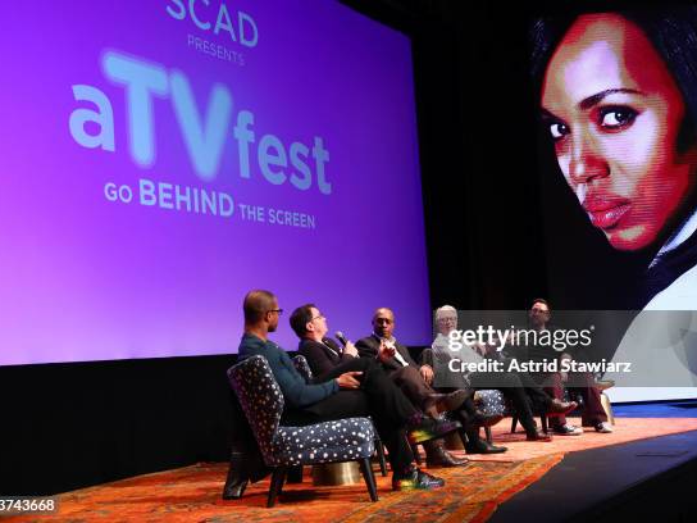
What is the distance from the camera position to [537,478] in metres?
4.13

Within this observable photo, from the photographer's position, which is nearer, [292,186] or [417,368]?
[417,368]

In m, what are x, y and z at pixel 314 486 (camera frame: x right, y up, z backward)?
(-0.17, -1.11, -4.42)

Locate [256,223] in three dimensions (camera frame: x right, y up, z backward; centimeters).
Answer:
(-62, 26, -610)

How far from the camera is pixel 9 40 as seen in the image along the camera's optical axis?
182 inches

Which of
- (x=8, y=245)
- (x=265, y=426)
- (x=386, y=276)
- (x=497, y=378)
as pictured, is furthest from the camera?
(x=386, y=276)

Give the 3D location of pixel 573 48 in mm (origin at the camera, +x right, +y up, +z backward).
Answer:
(2267, 2151, -8997)

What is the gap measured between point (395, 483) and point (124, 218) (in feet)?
7.39

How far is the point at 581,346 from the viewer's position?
8.31 m

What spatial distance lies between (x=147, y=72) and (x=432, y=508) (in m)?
3.22

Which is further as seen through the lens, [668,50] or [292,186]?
[668,50]

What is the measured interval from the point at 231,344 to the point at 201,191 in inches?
39.2

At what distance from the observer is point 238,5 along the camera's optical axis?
20.5ft

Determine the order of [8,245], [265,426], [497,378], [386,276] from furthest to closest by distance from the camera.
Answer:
[386,276], [497,378], [8,245], [265,426]

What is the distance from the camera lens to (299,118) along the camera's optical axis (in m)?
6.69

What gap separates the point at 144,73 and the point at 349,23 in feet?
8.62

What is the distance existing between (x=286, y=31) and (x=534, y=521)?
4.61m

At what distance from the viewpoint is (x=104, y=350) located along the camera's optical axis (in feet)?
16.1

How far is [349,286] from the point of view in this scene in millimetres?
6942

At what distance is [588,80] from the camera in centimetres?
887

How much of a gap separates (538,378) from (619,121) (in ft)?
12.2

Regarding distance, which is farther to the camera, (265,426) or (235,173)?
(235,173)

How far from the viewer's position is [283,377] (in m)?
3.69
